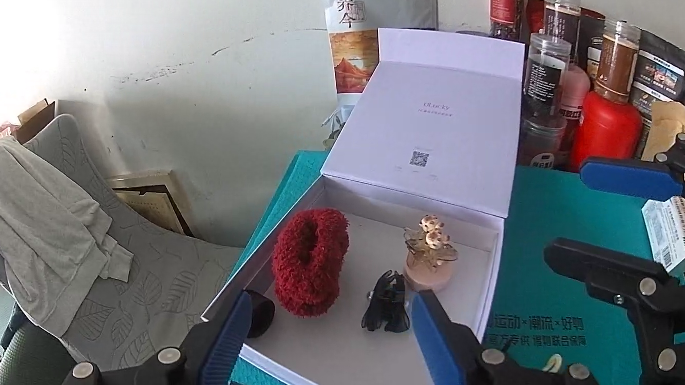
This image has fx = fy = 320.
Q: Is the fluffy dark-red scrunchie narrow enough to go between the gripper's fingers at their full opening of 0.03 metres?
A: No.
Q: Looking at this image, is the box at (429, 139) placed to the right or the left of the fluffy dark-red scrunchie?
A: right
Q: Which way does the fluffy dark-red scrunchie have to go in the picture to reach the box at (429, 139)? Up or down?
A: up
